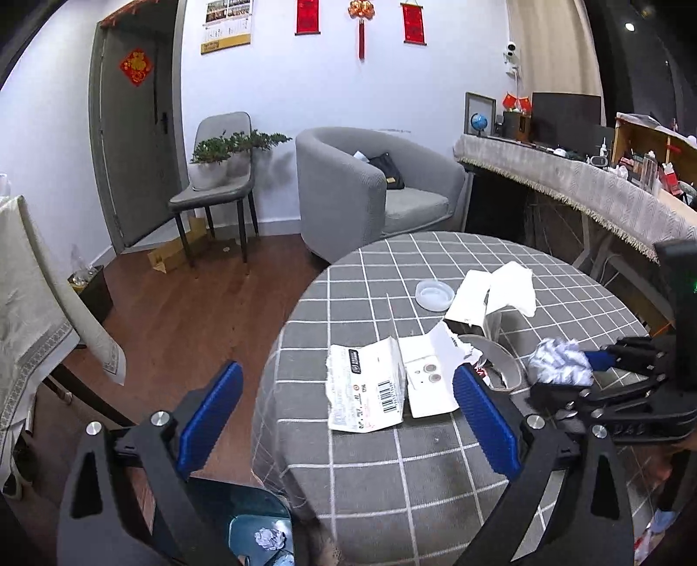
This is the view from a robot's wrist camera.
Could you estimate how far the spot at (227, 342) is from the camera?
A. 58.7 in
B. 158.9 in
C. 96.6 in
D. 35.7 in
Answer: D. 35.7 in
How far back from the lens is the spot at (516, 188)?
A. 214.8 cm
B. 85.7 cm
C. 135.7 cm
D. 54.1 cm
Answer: C. 135.7 cm
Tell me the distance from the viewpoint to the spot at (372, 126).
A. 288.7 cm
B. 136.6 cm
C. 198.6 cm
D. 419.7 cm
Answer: B. 136.6 cm
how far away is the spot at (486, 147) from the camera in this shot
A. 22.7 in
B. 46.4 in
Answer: B. 46.4 in
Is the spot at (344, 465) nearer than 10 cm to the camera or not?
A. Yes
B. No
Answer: B. No
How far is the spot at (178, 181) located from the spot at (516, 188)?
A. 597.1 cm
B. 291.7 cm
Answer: B. 291.7 cm
